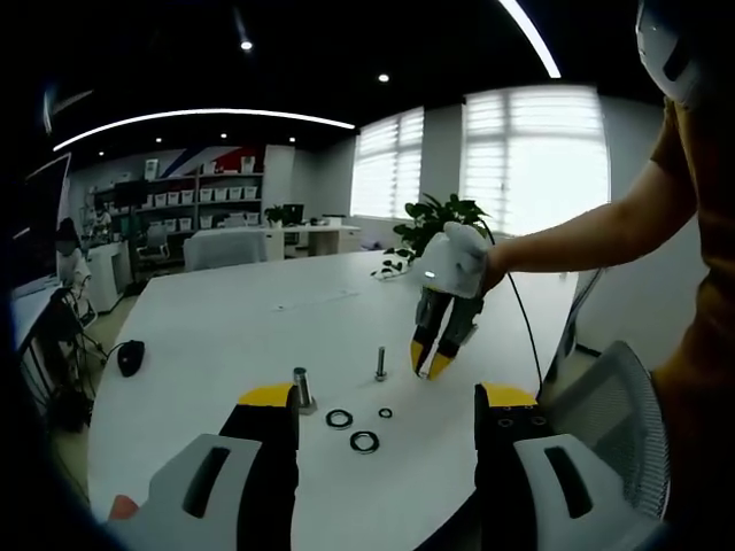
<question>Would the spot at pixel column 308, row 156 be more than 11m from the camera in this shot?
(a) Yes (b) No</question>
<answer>(b) No</answer>
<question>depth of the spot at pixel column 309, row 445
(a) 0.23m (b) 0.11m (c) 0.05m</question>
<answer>(a) 0.23m</answer>
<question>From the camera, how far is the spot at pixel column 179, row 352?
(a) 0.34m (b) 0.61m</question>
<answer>(a) 0.34m</answer>
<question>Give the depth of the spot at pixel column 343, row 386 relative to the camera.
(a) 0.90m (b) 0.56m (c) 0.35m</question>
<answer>(c) 0.35m</answer>
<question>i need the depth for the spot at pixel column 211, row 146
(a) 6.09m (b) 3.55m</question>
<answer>(b) 3.55m</answer>
